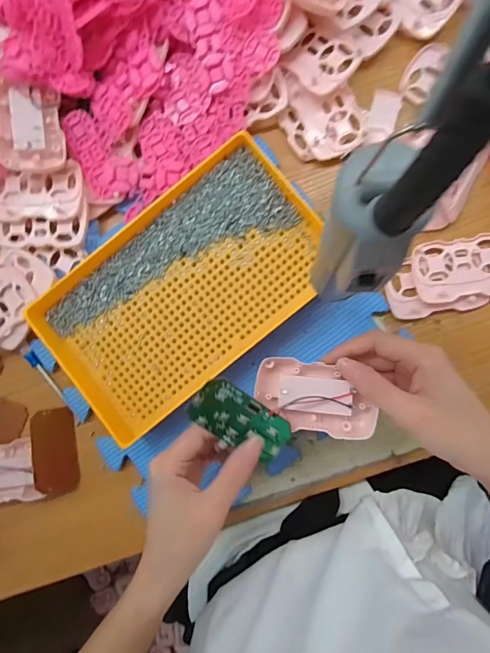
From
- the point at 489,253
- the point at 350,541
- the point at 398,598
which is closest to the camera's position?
the point at 398,598

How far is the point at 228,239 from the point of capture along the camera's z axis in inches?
14.66

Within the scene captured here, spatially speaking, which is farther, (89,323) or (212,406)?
(89,323)

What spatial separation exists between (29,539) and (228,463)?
23.9 centimetres

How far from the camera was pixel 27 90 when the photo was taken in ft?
1.20

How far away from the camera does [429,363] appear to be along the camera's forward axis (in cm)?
28.1

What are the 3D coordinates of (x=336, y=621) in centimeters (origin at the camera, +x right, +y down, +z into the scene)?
(5.7, 18.2, 26.0)

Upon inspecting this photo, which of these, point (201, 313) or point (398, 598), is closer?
point (398, 598)

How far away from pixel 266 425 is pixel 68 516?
0.23 m

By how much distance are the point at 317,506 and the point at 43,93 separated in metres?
0.44

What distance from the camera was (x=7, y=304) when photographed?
0.39 meters

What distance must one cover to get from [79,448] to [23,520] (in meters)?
0.08

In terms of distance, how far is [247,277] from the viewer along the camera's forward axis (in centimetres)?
37.1

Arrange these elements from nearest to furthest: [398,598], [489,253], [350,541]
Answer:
[398,598]
[350,541]
[489,253]

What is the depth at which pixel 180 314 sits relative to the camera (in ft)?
1.23

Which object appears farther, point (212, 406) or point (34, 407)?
point (34, 407)

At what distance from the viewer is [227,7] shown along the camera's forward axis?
0.35 meters

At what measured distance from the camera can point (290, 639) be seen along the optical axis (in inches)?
10.29

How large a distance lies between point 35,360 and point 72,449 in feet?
0.30

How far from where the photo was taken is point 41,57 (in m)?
0.34

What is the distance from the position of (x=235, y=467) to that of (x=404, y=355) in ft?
0.46

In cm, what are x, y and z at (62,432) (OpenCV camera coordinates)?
(-16.9, 9.8, 39.1)

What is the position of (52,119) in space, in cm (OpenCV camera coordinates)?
(-16.8, -18.1, 36.8)
